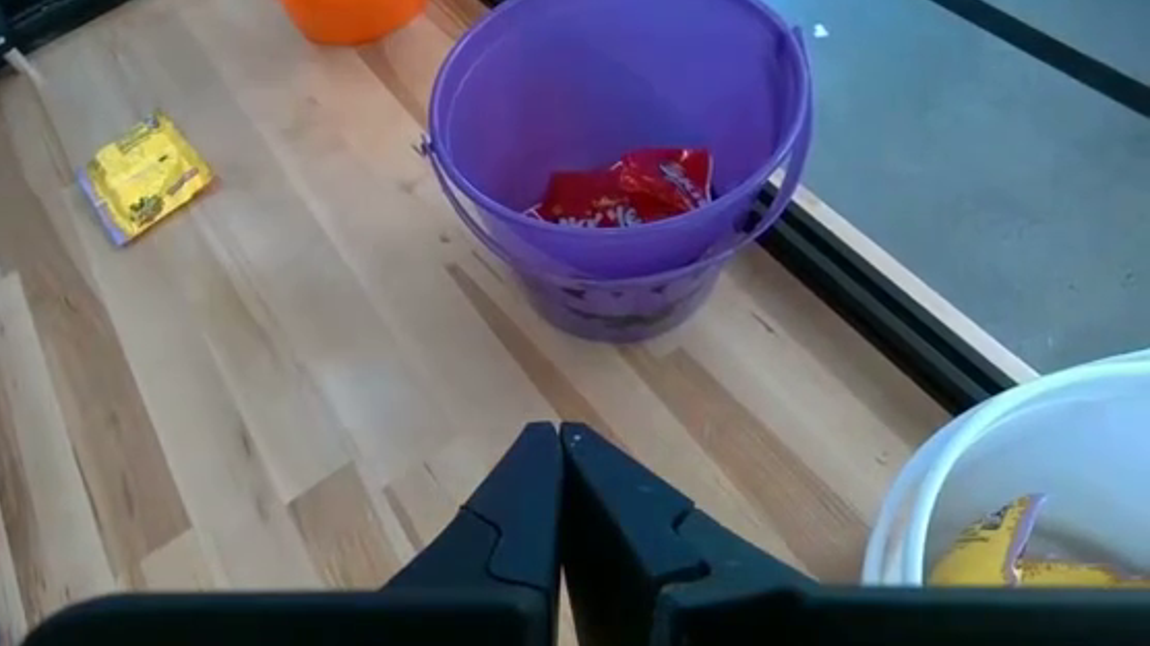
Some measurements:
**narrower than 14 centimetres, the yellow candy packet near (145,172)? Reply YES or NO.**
YES

